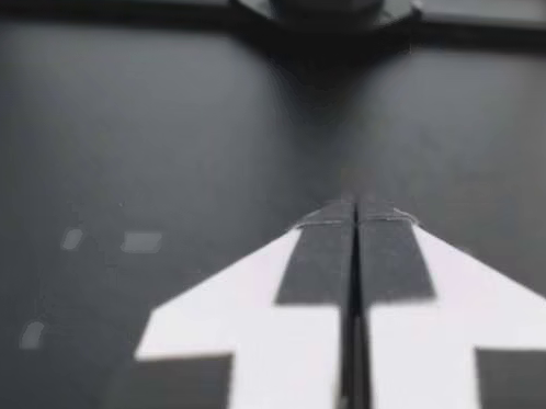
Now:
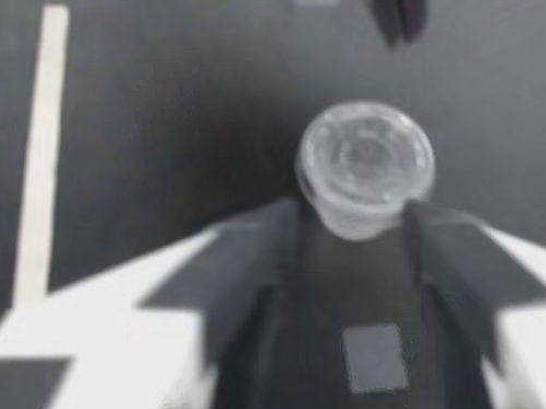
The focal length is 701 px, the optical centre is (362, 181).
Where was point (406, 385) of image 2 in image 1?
out of view
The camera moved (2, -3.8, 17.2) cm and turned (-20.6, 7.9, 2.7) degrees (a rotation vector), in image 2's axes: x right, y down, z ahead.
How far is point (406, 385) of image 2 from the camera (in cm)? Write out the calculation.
Match in image 1: out of view, so can't triangulate
Depth by eye ≈ 22.1 cm
